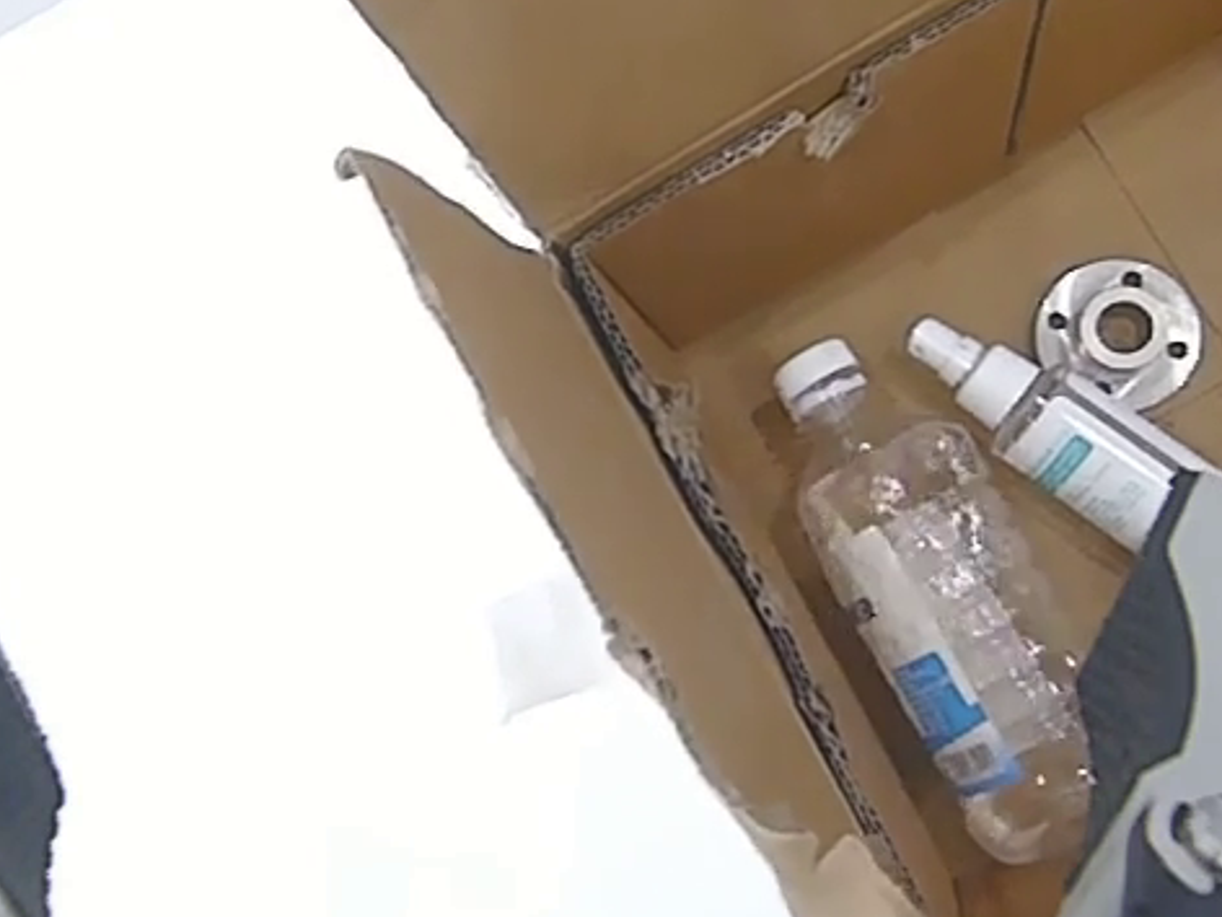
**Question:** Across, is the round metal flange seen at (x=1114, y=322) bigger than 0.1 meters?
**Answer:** no

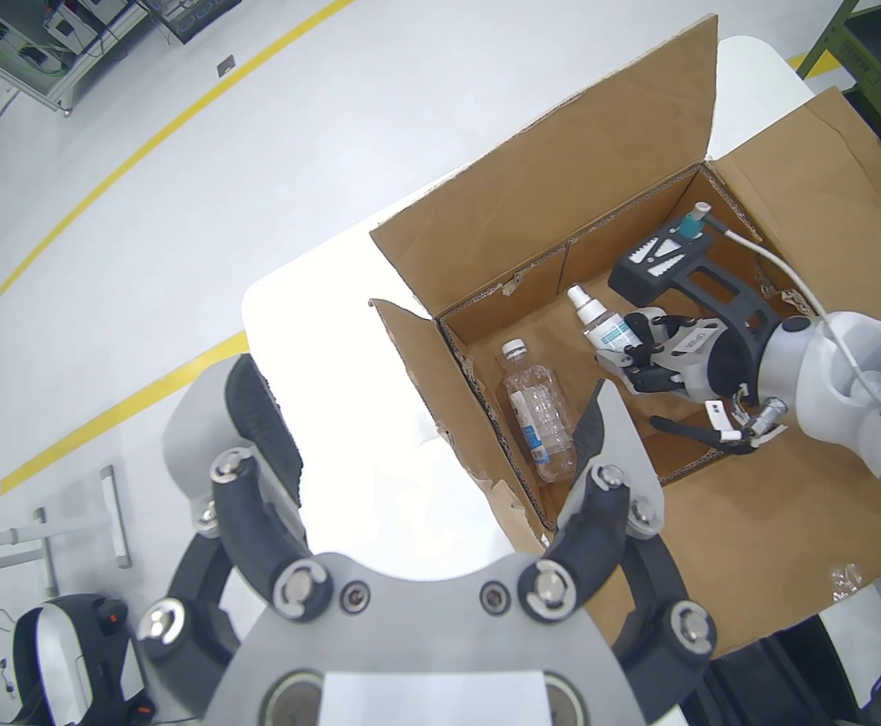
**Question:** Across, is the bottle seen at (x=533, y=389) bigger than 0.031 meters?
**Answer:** yes

